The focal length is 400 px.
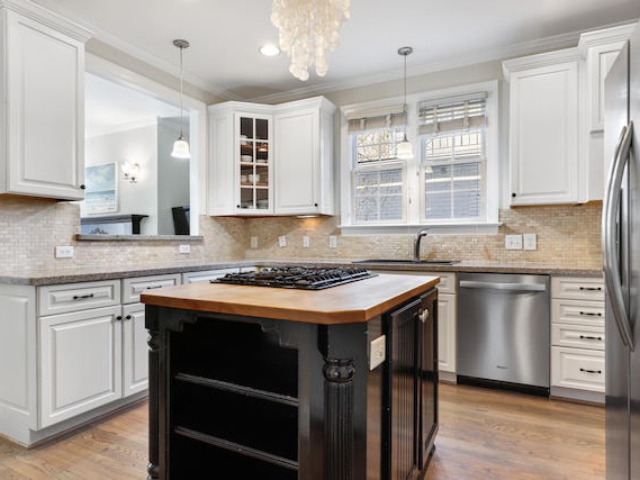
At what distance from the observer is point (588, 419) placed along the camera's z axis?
2535mm

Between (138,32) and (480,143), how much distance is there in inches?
117

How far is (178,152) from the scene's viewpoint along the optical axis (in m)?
3.28

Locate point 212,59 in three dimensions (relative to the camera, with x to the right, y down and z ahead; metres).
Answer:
(-0.95, -1.60, 3.54)

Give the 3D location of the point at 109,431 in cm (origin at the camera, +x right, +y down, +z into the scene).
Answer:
(-123, 111, 232)

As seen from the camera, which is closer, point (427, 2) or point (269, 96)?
point (427, 2)

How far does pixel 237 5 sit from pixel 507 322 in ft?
9.48

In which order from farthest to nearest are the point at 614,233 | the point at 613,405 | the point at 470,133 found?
the point at 470,133 > the point at 613,405 > the point at 614,233

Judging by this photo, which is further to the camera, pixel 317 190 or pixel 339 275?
pixel 317 190

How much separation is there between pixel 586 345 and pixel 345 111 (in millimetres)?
2859

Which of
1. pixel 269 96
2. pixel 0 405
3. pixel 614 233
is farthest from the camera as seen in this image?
pixel 269 96

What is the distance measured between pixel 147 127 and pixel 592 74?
517cm

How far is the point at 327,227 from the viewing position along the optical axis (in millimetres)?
4219

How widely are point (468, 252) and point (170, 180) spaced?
4.23m

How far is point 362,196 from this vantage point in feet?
13.5

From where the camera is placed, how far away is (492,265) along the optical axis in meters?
3.03

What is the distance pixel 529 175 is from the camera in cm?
313

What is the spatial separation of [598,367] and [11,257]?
3.85 metres

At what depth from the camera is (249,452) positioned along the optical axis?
1292mm

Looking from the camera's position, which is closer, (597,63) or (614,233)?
(614,233)

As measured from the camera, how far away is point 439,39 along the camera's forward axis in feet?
10.7

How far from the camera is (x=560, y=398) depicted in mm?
2830

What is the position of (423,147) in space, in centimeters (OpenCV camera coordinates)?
(97, -87, 385)
